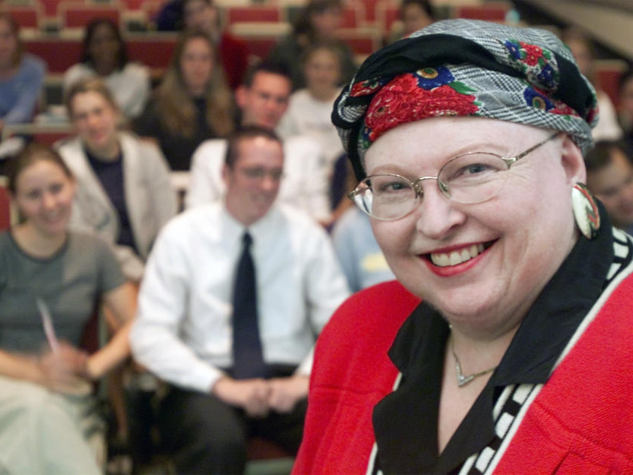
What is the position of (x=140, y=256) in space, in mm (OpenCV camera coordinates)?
(-664, 72, 3150)

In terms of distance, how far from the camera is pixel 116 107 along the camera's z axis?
128 inches

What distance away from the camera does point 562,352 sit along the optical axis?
82cm

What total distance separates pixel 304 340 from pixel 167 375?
41cm

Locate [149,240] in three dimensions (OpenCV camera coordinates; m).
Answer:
(-0.64, 0.01, 3.19)

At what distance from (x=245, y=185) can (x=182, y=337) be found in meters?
0.48

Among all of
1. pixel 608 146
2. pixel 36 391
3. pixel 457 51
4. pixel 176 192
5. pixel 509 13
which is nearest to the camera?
pixel 457 51

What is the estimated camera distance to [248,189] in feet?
8.08

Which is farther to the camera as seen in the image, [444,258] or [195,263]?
[195,263]

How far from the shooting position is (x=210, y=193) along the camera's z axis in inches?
123

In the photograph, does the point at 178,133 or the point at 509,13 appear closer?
the point at 178,133

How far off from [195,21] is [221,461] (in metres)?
3.52

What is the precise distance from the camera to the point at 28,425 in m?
1.99

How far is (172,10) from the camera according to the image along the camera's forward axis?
5524 millimetres

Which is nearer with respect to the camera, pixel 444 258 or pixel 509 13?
pixel 444 258

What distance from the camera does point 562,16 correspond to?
782 centimetres

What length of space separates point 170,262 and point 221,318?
0.71 feet

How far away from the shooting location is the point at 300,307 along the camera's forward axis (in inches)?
94.9

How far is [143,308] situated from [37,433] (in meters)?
0.46

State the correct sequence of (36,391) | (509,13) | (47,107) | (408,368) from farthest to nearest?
(509,13)
(47,107)
(36,391)
(408,368)

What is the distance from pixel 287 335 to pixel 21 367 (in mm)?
718

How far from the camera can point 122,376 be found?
2495 millimetres

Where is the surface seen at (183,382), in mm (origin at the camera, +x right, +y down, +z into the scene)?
(-355, 388, 2238)
